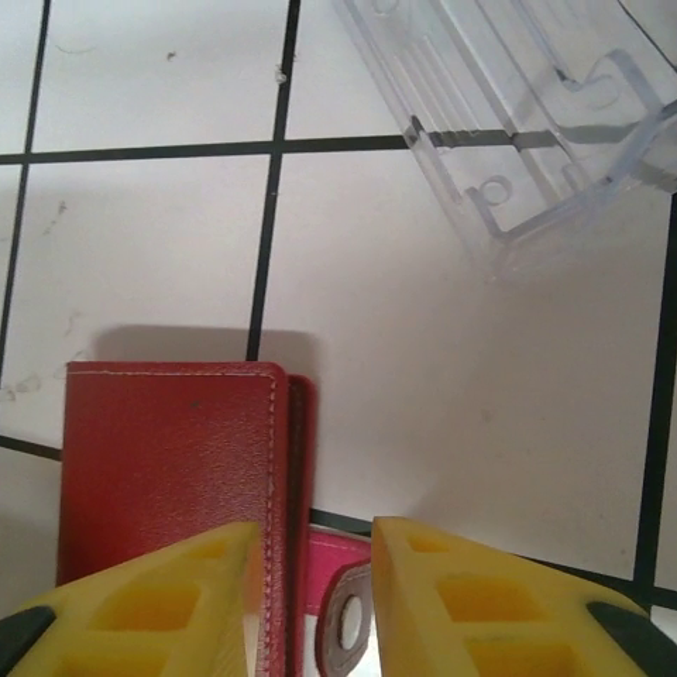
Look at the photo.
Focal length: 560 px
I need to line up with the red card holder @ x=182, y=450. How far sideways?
left: 3.3 cm

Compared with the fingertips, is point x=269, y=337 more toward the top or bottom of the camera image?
top

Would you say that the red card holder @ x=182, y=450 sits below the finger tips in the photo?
no

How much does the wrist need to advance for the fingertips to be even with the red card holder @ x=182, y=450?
about 4.9 cm

